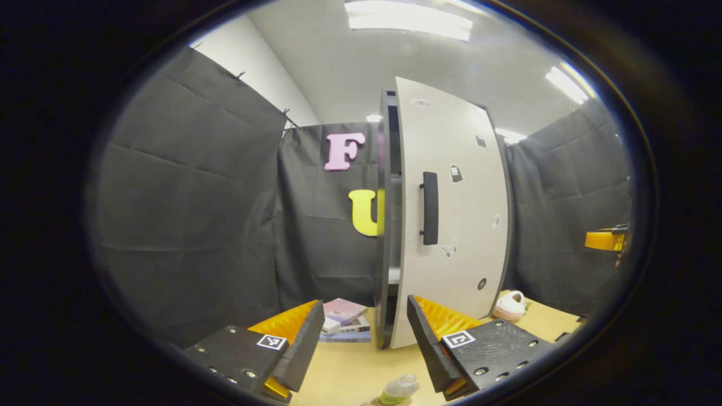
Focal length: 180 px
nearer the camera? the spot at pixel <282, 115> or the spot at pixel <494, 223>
spot at pixel <494, 223>
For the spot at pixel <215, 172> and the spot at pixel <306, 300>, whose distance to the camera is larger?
spot at pixel <306, 300>
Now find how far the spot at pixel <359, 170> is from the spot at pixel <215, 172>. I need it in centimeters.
87.7
